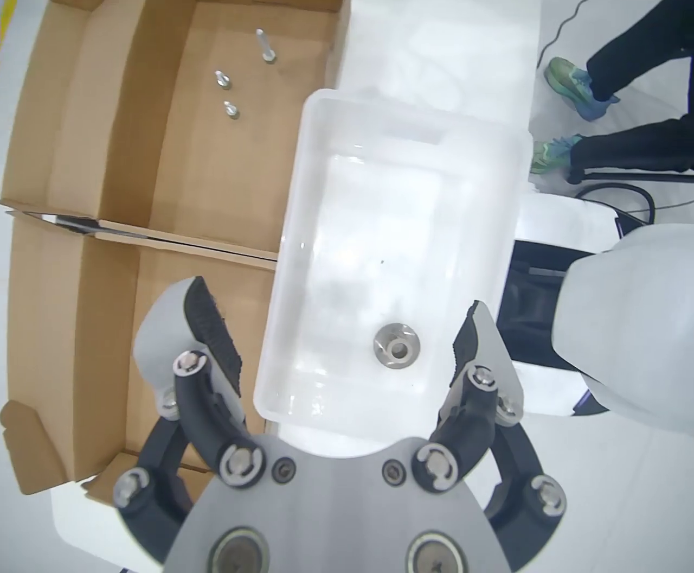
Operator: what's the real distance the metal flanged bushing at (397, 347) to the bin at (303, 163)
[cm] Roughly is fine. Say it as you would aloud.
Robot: Twenty-two centimetres.
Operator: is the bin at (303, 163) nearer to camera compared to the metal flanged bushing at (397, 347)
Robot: Yep.
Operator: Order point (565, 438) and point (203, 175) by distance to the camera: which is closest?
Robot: Point (203, 175).
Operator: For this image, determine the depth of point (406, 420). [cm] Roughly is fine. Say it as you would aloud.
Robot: Thirty-two centimetres.
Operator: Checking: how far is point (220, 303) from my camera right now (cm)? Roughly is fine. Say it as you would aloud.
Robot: Thirty-three centimetres.
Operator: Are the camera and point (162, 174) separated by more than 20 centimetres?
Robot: Yep.
